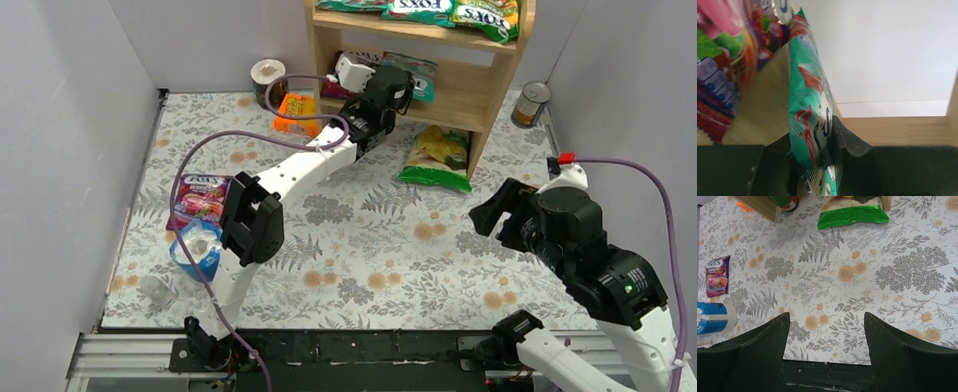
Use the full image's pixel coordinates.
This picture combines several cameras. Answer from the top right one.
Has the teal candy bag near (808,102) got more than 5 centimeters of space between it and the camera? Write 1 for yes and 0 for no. 1
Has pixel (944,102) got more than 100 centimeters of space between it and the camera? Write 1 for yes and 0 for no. 0
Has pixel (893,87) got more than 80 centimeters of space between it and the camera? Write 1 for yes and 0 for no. 0
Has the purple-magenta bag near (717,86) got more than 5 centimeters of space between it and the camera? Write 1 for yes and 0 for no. 1
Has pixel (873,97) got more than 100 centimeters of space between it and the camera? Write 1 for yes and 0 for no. 0
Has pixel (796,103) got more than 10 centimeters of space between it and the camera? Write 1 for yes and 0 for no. 0
